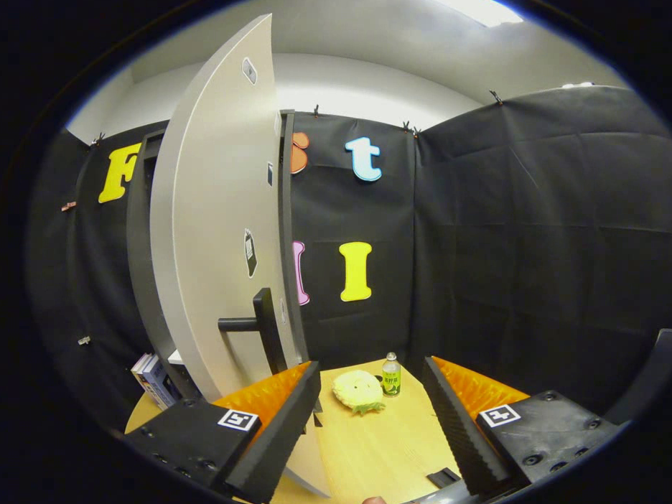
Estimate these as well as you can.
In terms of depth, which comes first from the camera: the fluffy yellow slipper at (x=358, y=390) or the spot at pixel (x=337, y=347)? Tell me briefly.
The closer one is the fluffy yellow slipper at (x=358, y=390).
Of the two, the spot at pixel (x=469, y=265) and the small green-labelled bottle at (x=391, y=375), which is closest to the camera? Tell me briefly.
The small green-labelled bottle at (x=391, y=375) is closer.
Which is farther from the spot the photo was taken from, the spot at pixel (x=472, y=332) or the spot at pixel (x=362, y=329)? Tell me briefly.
The spot at pixel (x=362, y=329) lies farther out.
